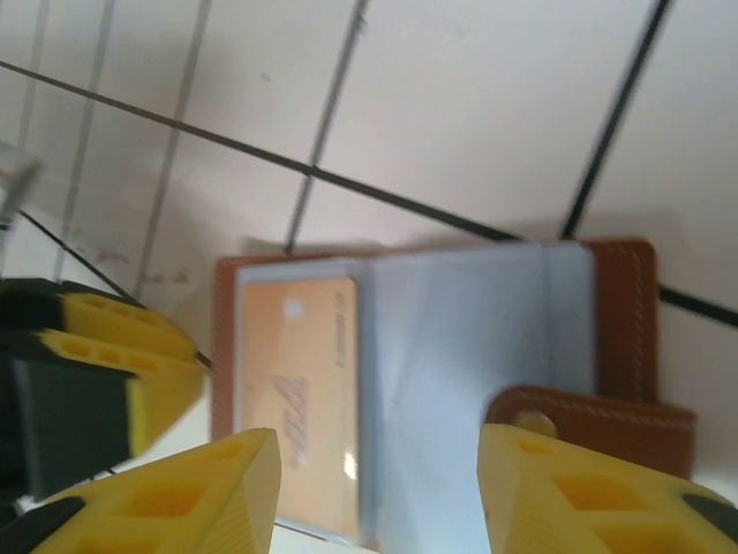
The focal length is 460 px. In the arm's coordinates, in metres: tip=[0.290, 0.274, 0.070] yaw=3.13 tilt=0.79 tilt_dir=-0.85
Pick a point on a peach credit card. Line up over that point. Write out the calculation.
Peach credit card: at (298, 329)
Spot straight below the gripper: (467, 412)
Offset right in the picture ≈ -0.062 m
Offset up in the picture ≈ 0.025 m
Picture right, in the arm's axes = (cos(yaw), sin(yaw)) = (cos(3.13), sin(3.13)) = (-1.000, 0.012)
Picture up, in the arm's axes = (-sin(yaw), cos(yaw)) = (-0.012, -1.000)
Move = offset right * picture right + offset up * picture up = -0.062 * (-1.000, 0.012) + 0.025 * (-0.012, -1.000) = (0.062, -0.026) m
New position = tip + move = (0.290, 0.274) + (0.062, -0.026) = (0.352, 0.248) m
Distance to move = sqrt(0.062^2 + (-0.026)^2) = 0.067 m
Lined up before the move (within 0.02 m)? 0.067 >= 0.02, so no
